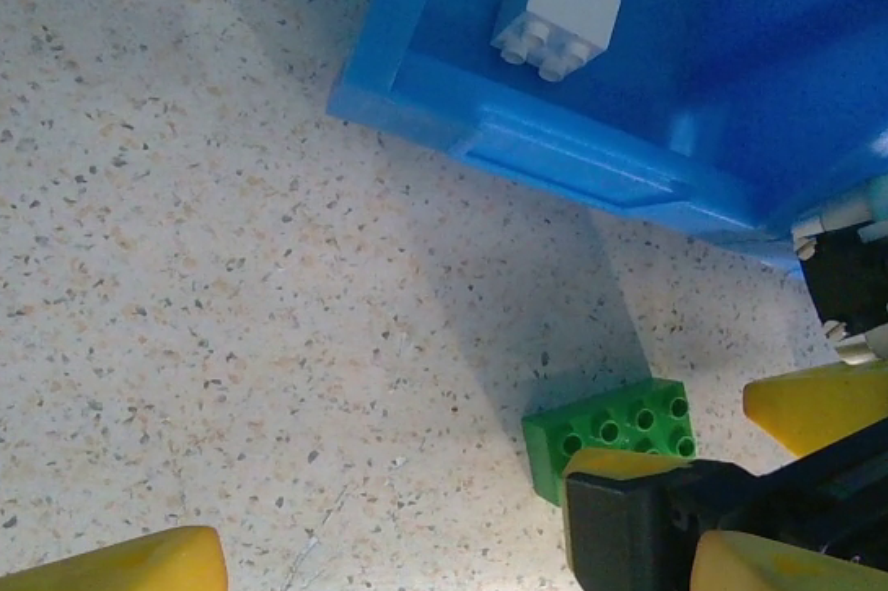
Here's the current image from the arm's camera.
> Which of the gripper's sides, left or right, faces away from the green brick located at (641,417) from the wrist camera's view?
Left.
> The blue tray located at (771,72) lands on which side, left or right, if the image is flipped side-to-side?
Left.
